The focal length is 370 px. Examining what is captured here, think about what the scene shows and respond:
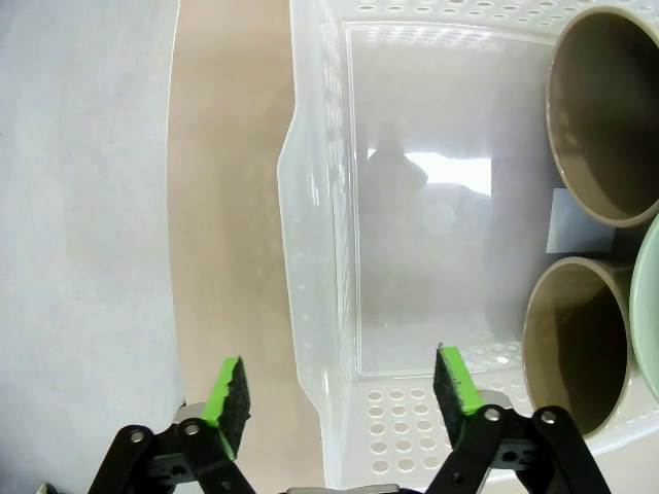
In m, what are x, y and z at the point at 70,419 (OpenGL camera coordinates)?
(-1.120, -0.724, -1.228)

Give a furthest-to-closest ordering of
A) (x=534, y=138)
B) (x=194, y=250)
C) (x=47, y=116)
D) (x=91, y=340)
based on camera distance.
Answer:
(x=91, y=340), (x=47, y=116), (x=194, y=250), (x=534, y=138)

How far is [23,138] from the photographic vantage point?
2.811ft

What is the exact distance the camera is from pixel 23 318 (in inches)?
42.28

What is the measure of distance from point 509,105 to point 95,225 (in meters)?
1.09

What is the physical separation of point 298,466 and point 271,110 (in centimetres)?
23.1

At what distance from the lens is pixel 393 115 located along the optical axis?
6.22 inches

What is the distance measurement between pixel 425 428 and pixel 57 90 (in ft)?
3.93

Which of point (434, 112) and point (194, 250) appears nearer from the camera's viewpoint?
point (434, 112)

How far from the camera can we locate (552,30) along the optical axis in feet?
0.45

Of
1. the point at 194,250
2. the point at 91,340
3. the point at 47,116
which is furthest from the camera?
the point at 91,340

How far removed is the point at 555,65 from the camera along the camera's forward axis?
5.15 inches

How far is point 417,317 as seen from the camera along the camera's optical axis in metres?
0.19

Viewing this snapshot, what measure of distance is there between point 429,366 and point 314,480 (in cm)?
12.9

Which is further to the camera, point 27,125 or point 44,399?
point 44,399

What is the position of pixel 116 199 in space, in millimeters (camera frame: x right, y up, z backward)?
(-580, 146, -903)

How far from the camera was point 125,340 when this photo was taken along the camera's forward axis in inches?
41.37

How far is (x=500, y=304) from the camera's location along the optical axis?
0.611ft

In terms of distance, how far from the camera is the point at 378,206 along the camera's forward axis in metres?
0.17

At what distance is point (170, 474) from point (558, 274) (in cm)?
18.8

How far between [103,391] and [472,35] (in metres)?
1.48

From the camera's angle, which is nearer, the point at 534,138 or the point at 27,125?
the point at 534,138

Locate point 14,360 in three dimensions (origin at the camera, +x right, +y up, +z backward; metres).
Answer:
(-1.365, -0.471, -1.158)
